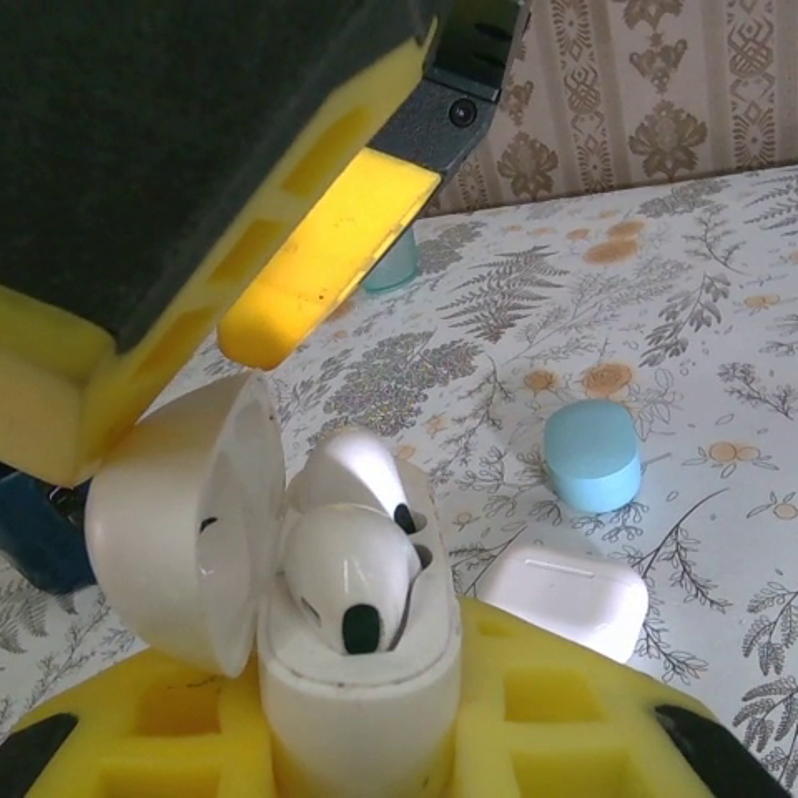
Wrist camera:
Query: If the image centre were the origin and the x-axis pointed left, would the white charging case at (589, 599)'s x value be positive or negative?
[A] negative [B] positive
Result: A
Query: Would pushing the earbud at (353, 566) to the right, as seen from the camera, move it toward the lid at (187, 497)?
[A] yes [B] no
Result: B
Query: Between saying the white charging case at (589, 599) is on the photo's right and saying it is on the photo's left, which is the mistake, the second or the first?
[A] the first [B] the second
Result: B
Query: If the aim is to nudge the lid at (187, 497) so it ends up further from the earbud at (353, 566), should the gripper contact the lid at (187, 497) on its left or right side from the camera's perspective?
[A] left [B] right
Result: B
